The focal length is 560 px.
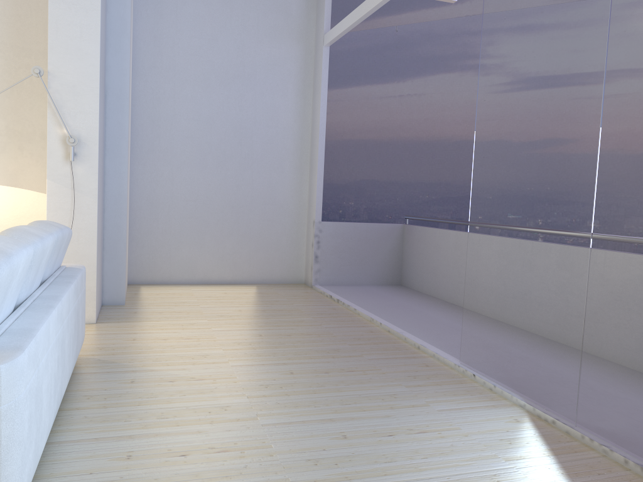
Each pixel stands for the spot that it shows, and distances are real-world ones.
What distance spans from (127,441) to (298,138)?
4776mm

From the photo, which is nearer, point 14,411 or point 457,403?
point 14,411

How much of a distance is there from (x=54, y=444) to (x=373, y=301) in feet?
12.1

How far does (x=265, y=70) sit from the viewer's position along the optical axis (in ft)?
21.0

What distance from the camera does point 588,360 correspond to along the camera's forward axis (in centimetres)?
253

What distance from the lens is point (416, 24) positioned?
9.21 m

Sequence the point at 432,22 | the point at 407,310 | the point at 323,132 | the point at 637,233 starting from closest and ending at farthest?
the point at 637,233 < the point at 407,310 < the point at 323,132 < the point at 432,22

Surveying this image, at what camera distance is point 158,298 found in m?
5.40

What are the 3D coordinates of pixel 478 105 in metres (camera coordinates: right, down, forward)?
(0.96, -0.83, 3.40)

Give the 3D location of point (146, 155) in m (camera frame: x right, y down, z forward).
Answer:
(-1.91, -0.93, 6.08)

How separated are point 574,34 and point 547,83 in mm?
256

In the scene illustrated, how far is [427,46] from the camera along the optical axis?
912 cm

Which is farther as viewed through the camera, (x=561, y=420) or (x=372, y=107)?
(x=372, y=107)

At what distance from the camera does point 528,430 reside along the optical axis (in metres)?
2.62

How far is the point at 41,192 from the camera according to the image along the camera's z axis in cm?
472

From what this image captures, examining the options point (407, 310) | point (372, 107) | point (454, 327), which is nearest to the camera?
point (454, 327)

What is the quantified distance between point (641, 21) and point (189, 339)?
126 inches

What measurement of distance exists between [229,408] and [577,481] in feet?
5.06

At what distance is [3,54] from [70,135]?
120 cm

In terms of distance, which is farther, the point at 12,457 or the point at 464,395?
the point at 464,395

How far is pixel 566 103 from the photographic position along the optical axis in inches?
106

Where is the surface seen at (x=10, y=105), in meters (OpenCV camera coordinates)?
(-2.56, -1.12, 4.60)

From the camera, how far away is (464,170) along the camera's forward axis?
889 centimetres
